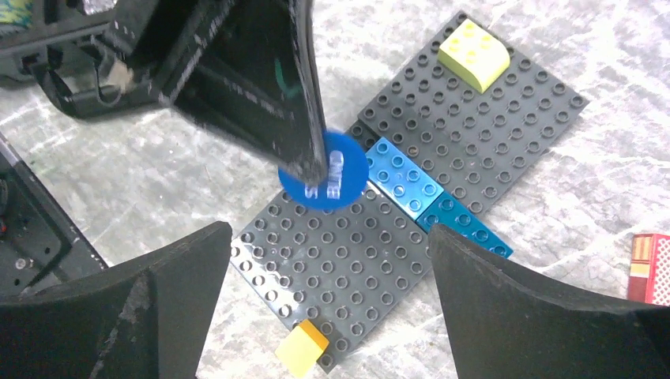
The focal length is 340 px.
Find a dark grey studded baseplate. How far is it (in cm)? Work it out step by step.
Pixel: (473, 136)
Opposite edges: (412, 60), (535, 160)
Size in the image = √((535 - 412)² + (160 - 60)²) = 159 px
Real size ≈ 12.7 cm
Distance from the camera = focal length × real size / size in the image = 340 × 12.7 / 159 = 27.2 cm
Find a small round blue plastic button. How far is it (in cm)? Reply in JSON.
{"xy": [338, 191], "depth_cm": 18.9}
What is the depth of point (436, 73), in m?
0.282
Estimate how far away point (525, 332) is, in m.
0.072
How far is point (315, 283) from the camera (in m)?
0.267
